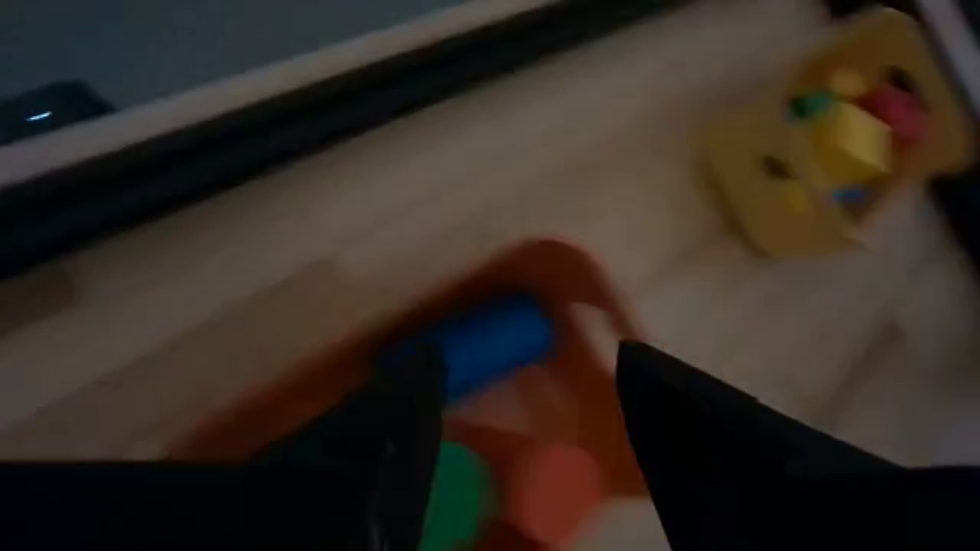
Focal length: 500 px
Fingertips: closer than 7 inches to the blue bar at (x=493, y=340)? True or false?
True.
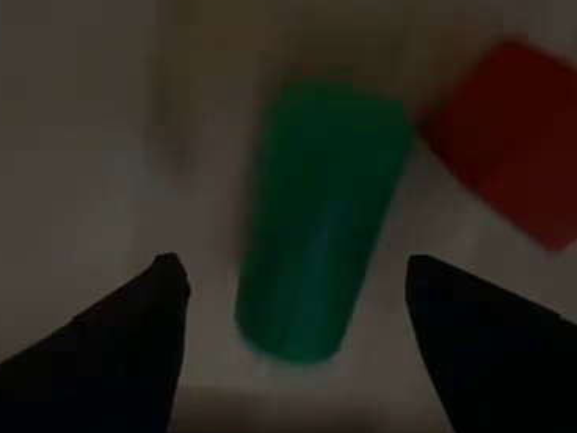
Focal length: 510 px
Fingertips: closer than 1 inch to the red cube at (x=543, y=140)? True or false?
False.
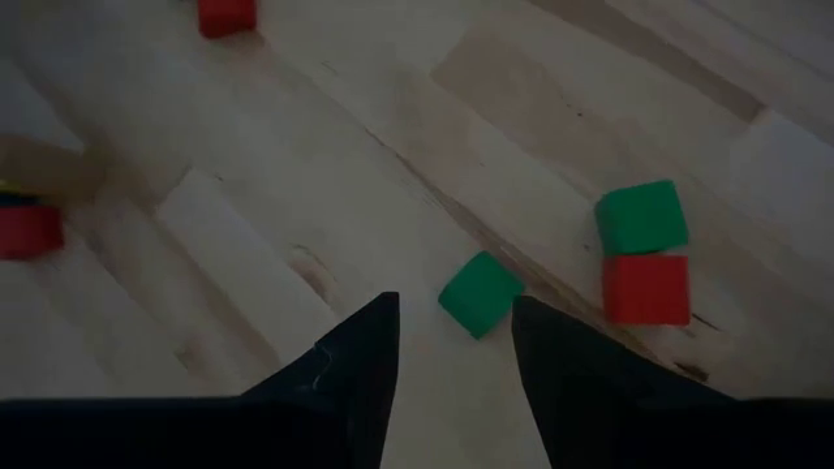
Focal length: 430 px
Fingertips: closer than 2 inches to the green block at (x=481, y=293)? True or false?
False.
